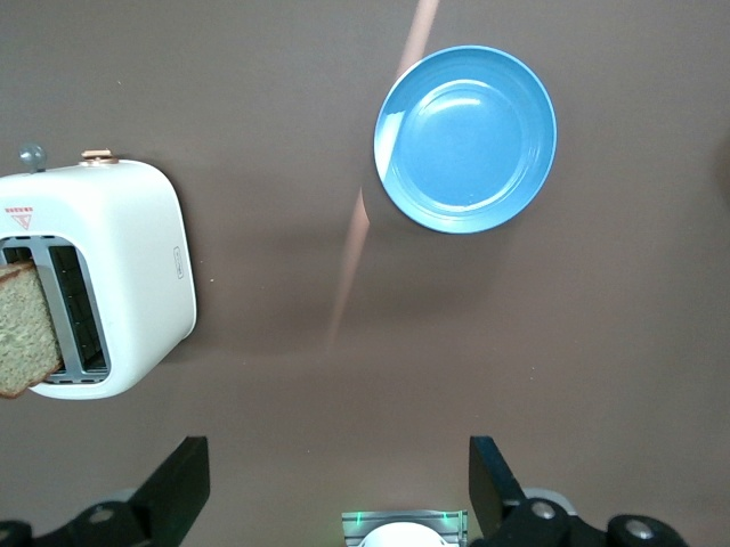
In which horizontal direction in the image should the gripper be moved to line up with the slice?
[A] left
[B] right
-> [A] left
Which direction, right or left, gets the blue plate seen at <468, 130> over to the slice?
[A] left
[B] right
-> [A] left
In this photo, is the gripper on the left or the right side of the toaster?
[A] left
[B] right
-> [B] right
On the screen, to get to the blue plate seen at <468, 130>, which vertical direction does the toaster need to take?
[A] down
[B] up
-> [B] up
